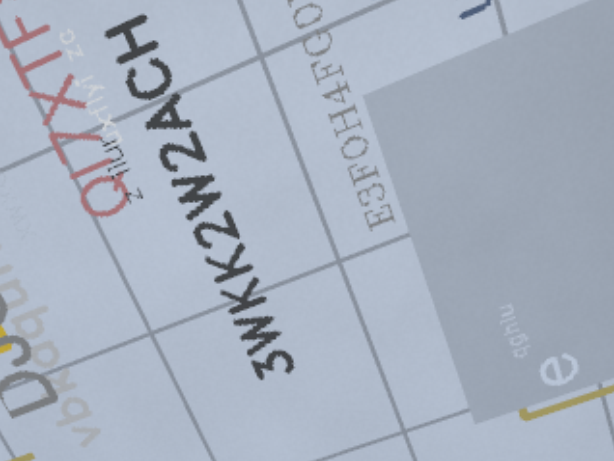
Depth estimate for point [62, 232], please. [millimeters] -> 127 mm
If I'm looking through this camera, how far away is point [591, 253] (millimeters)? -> 134 mm
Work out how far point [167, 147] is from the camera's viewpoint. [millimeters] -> 125 mm
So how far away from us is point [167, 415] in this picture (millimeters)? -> 137 mm
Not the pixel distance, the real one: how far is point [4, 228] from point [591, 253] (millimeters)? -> 105 mm
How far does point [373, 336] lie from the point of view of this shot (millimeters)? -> 135 mm
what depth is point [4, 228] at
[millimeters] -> 127 mm
